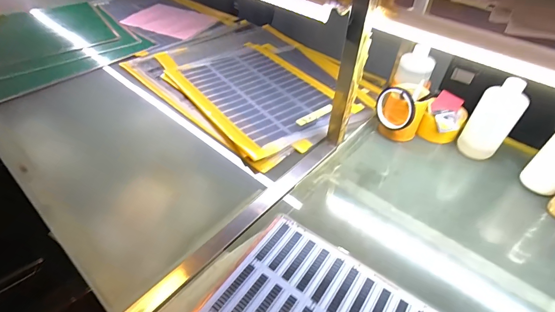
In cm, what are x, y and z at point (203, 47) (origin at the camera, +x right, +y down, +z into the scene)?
(-23.3, -34.2, 95.8)

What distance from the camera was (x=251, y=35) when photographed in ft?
3.383

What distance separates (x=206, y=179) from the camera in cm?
62.1

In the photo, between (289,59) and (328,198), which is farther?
(289,59)

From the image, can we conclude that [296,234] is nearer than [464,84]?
Yes

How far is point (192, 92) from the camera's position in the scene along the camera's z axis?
77.4cm

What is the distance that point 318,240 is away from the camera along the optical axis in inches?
19.69

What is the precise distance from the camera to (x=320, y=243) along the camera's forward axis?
497 mm

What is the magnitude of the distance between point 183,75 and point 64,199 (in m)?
0.425

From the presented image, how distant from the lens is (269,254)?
0.483 m

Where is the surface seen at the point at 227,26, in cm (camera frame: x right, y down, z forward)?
(-17.9, -46.5, 109.6)

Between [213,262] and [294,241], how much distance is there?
0.131 metres

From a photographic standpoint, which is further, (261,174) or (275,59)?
(275,59)

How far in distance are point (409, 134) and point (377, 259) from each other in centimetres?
31.5

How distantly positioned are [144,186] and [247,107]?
29.3 centimetres

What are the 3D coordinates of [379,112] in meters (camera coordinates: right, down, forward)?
(0.226, -0.096, 0.677)

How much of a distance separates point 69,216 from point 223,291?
1.118ft

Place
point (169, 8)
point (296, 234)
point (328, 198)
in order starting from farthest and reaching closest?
point (169, 8), point (328, 198), point (296, 234)

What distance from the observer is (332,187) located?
1.942 ft

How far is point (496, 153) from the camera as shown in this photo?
648 millimetres

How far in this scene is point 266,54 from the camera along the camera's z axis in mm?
946

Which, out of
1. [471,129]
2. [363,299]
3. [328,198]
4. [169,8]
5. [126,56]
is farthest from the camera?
[169,8]

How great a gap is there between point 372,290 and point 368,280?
0.015 m
